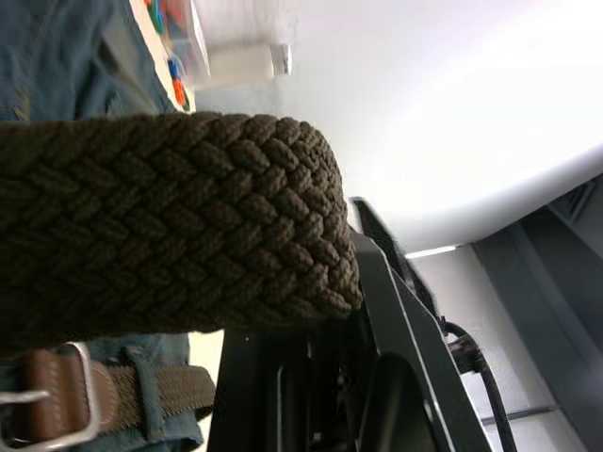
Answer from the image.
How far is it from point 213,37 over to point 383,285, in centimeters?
approximately 78.3 cm
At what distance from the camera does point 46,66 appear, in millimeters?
approximately 193 mm
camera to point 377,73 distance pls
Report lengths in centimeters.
approximately 88.8 cm
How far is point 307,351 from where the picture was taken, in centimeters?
approximately 6.2 cm
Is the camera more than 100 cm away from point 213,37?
no
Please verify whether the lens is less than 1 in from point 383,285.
no
